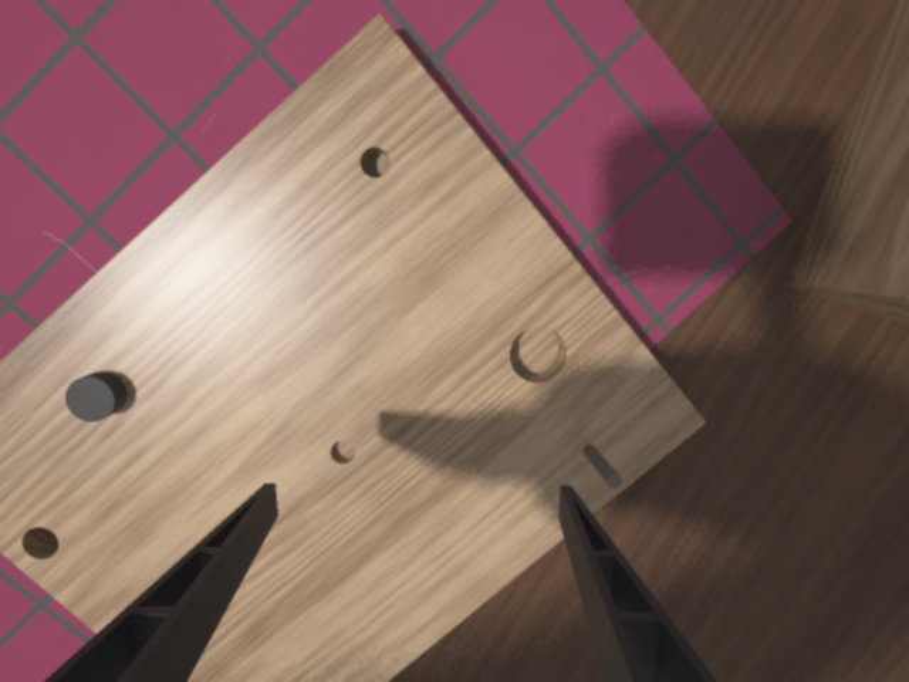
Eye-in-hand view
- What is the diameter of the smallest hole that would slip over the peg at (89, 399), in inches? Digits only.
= 0.5
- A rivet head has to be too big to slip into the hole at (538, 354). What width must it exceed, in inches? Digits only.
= 0.7
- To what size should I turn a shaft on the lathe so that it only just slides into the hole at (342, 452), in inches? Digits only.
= 0.3
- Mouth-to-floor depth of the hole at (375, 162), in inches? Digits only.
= 0.4
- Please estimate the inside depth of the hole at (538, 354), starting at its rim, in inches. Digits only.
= 0.4
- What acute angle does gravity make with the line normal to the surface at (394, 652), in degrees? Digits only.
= 0
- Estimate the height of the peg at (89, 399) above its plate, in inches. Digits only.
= 0.3
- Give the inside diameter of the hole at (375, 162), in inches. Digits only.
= 0.3
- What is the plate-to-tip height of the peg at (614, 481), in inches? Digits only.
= 0.9
